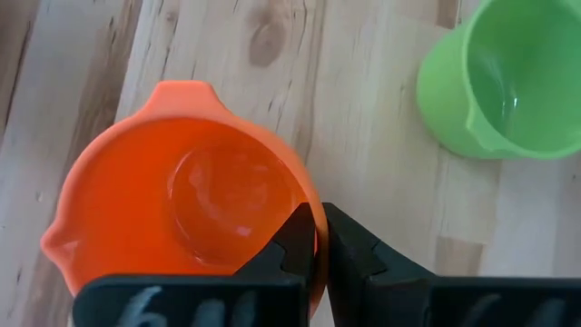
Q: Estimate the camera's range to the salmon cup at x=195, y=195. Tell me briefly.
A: In camera coordinates, the salmon cup at x=195, y=195 has a depth of 13.3 cm.
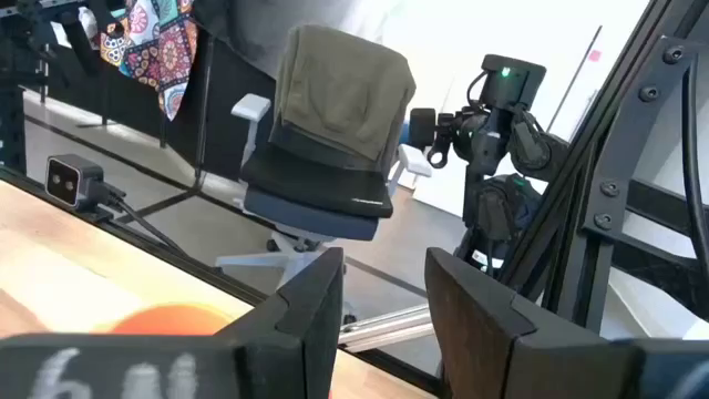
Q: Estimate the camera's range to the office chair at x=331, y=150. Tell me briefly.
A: In camera coordinates, the office chair at x=331, y=150 has a depth of 158.4 cm.
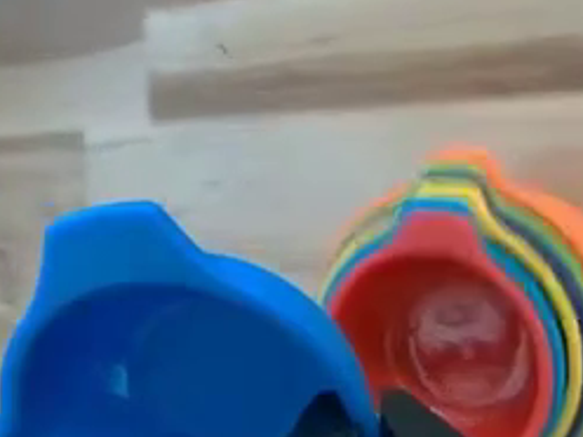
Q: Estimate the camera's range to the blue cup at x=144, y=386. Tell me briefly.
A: In camera coordinates, the blue cup at x=144, y=386 has a depth of 11.8 cm.
